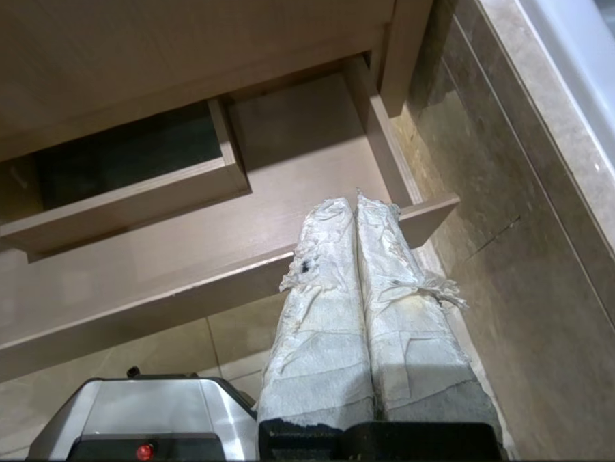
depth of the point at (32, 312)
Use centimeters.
Approximately 79.4 cm
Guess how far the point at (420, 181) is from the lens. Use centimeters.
Approximately 97.3 cm
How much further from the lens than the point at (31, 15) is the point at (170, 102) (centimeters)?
Approximately 22.1 cm
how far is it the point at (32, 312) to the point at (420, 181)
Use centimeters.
Approximately 82.0 cm
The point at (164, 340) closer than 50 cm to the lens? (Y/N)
N
